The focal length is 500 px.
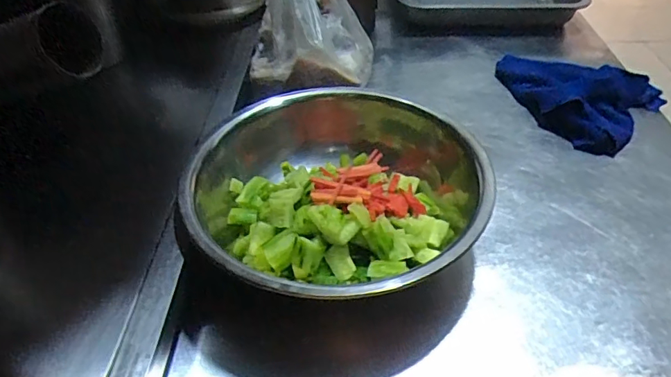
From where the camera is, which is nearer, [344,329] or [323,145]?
[344,329]

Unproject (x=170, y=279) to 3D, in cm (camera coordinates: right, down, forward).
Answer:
(-12.5, 6.9, 37.5)

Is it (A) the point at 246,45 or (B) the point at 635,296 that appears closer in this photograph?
(B) the point at 635,296

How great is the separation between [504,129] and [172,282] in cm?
41.7

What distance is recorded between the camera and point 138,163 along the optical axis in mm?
742

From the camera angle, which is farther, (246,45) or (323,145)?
(246,45)

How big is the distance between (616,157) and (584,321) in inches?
9.15

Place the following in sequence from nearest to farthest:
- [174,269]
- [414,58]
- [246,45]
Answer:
[174,269], [246,45], [414,58]

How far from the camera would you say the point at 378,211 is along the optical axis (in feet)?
1.366

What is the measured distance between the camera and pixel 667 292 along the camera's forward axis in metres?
0.411

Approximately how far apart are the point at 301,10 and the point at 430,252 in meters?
0.329

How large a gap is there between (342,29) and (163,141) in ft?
1.053

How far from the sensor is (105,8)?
620 mm

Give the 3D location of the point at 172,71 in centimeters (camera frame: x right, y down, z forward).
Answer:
(-21.9, -15.8, 66.8)

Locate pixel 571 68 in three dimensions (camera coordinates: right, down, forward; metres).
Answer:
(0.311, -0.157, 0.655)

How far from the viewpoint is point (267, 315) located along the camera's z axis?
41.9 centimetres

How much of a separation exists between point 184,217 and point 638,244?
401 millimetres

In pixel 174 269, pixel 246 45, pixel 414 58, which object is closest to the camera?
pixel 174 269

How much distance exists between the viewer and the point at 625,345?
14.93 inches

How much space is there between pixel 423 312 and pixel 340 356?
0.251ft

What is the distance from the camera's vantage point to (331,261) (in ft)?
1.293

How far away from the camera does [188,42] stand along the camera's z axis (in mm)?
633

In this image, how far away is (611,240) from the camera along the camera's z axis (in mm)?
457
